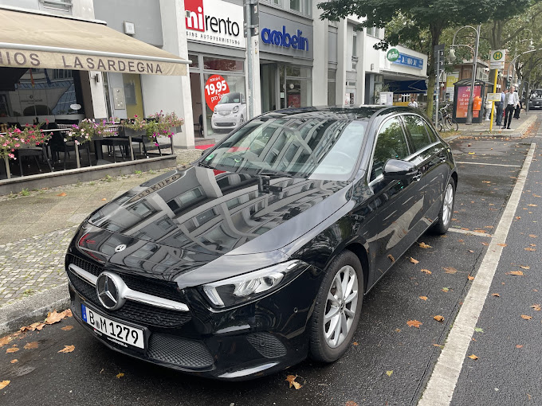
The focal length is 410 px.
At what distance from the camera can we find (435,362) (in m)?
2.72

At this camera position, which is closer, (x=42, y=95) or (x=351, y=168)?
(x=351, y=168)

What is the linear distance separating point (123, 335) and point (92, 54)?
21.2ft

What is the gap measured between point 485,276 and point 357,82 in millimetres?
23600

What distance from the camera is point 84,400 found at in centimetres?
240

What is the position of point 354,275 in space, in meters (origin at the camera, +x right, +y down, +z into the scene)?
(0.57, 0.49, 2.80)

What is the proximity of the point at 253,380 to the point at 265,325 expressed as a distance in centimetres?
58

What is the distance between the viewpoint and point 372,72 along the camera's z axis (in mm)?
27234

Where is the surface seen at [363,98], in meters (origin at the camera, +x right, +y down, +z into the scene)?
(5.93, -6.76, 26.48)

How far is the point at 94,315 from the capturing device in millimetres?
2457

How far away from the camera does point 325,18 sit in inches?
759

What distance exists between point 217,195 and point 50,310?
1792 millimetres

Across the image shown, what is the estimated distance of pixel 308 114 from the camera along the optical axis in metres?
3.98

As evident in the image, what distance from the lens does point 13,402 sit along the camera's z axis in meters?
2.41

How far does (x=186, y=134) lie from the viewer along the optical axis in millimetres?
13219

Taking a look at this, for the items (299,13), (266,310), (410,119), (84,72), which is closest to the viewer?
(266,310)

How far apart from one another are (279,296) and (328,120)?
207cm

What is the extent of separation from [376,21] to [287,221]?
17.7 m

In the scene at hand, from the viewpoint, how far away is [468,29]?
117ft

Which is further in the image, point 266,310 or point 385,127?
point 385,127

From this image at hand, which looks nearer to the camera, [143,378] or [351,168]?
[143,378]

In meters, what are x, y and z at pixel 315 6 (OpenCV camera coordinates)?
(2.18, -9.70, 20.28)

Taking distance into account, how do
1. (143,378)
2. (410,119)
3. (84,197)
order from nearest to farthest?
1. (143,378)
2. (410,119)
3. (84,197)
